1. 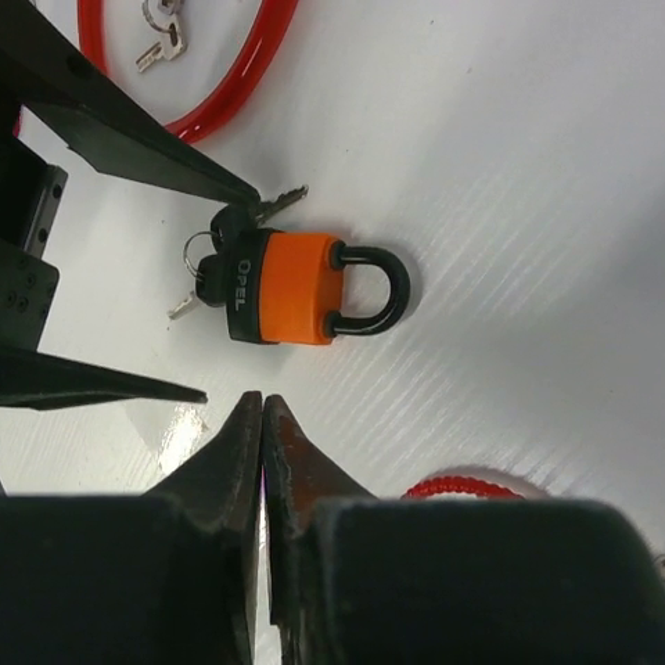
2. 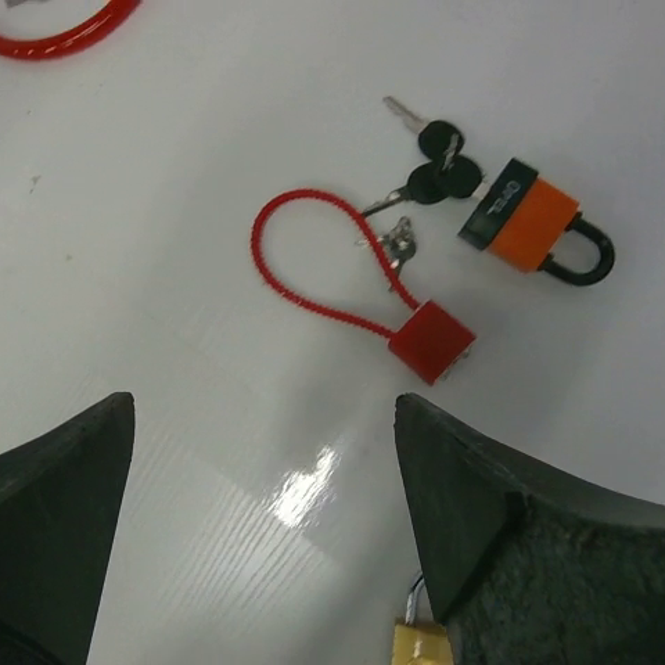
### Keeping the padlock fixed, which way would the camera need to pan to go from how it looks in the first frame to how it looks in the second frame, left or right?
left

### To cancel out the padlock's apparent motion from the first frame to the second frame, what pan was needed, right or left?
right

